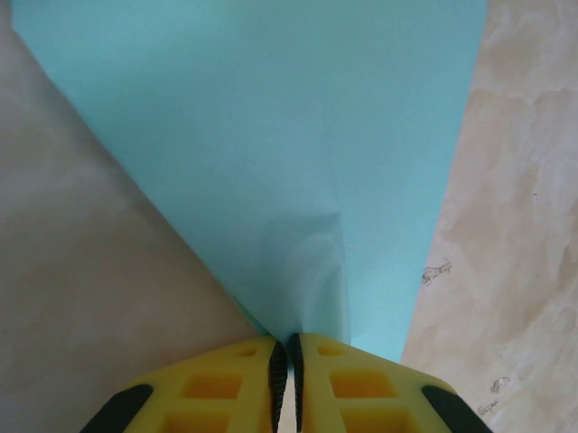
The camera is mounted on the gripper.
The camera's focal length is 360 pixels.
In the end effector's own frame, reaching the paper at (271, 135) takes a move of 0.4 cm to the left, 5.4 cm up and 1.1 cm forward.
